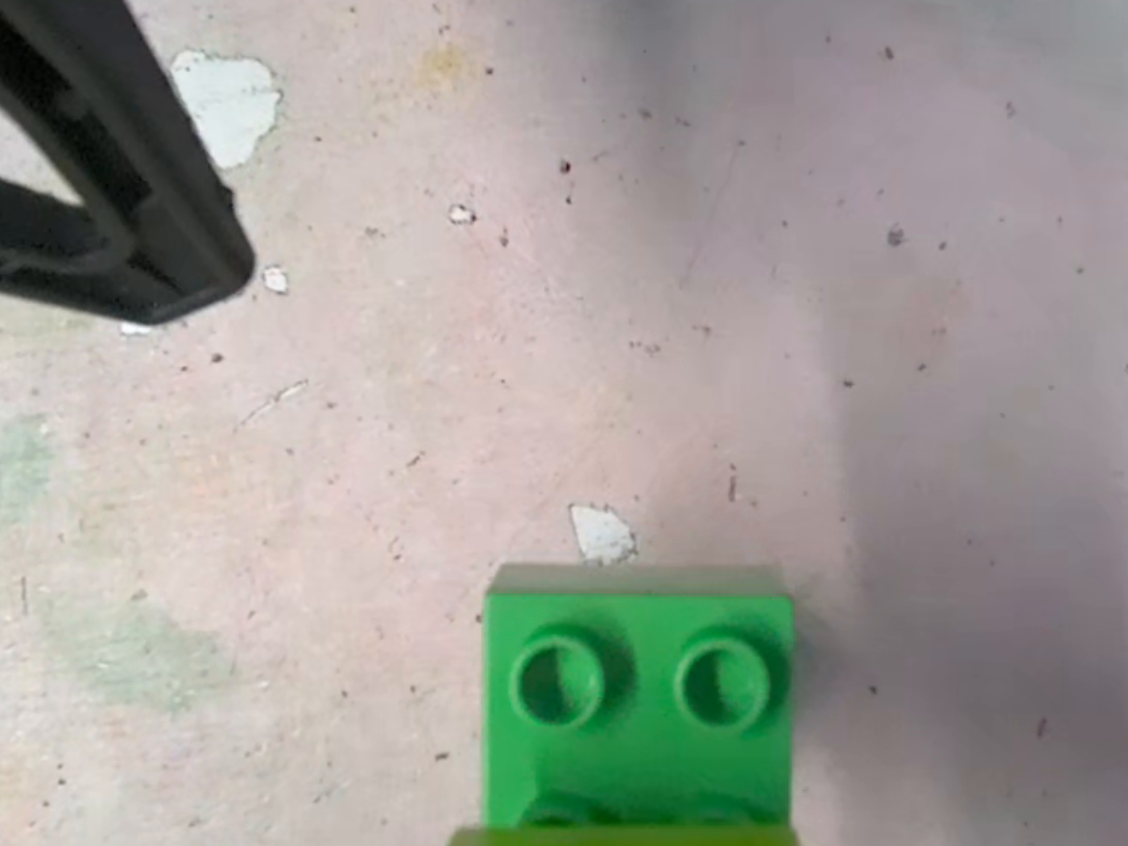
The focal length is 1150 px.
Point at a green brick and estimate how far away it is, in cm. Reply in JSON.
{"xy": [639, 688], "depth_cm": 10.2}
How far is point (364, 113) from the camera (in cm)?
21.4
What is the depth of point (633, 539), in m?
0.216
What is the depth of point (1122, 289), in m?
0.217
